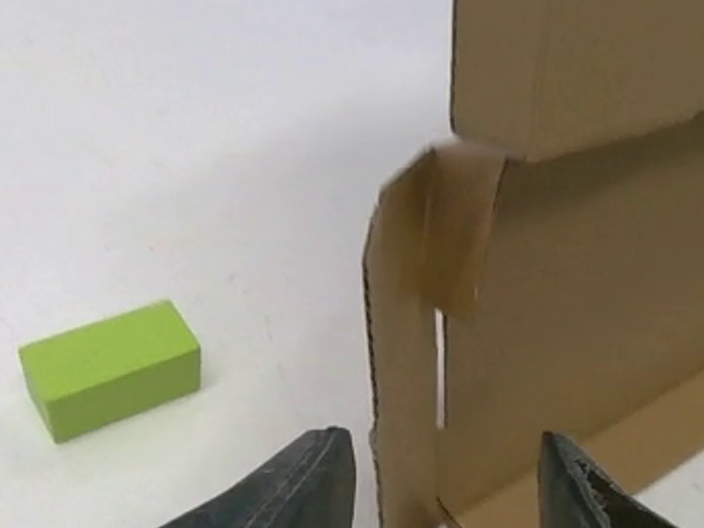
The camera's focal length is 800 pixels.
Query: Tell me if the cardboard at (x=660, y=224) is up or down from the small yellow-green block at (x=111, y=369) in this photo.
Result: up
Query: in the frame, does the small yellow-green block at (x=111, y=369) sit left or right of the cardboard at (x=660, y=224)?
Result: left
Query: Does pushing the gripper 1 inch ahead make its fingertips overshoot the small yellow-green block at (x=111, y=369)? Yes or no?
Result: no
